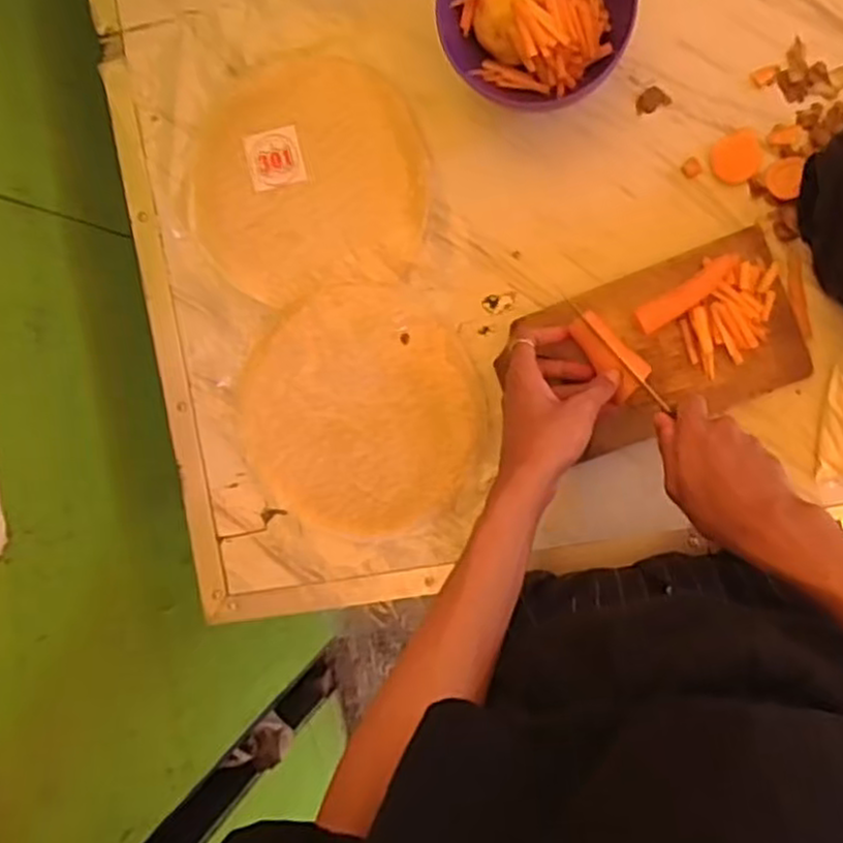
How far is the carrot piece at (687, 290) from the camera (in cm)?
61.3
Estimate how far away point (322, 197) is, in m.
0.671
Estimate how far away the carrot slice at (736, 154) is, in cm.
62.9
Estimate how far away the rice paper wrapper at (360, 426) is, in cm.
67.8
